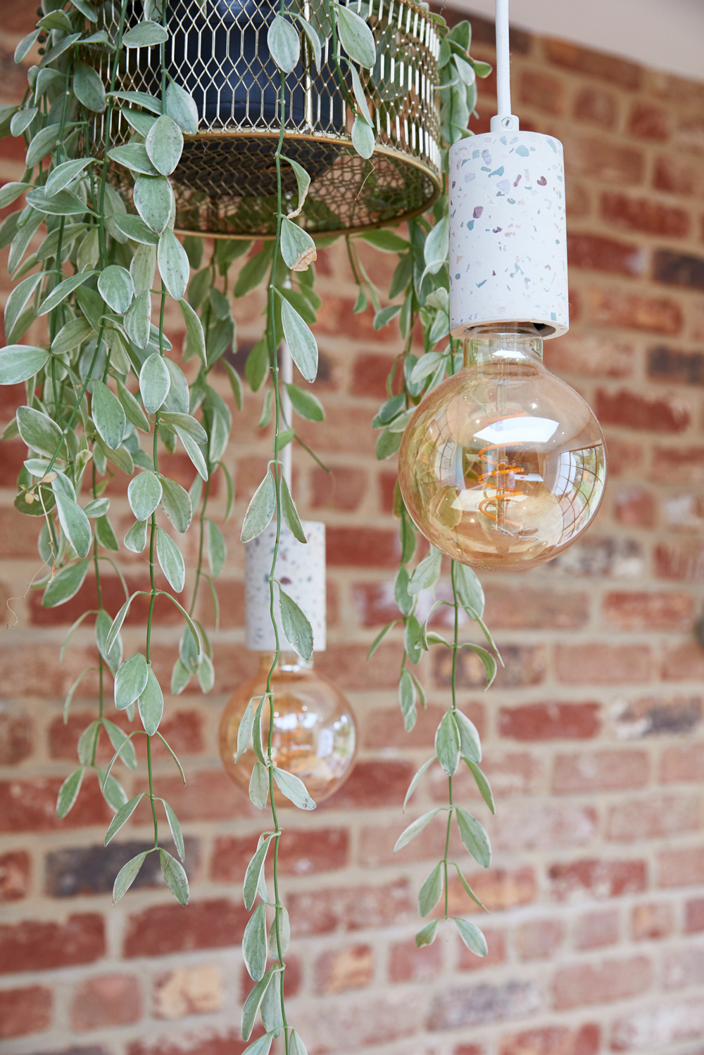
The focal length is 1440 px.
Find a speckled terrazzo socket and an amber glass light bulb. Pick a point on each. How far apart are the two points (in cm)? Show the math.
Speckled terrazzo socket: at (507, 233), depth ≈ 69.7 cm
Amber glass light bulb: at (503, 457), depth ≈ 66.9 cm
Gap across the image ≈ 11.0 cm
Depth gap = 69.7 - 66.9 = 2.8 cm
Straight-line distance = sqrt(gap across the image^2 + depth gap^2) = sqrt(11.0^2 + 2.8^2) = 11.4 cm
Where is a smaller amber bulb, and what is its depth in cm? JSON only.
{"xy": [295, 727], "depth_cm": 88.8}
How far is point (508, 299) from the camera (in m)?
0.690
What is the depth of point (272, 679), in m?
0.908
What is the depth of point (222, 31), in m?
0.738
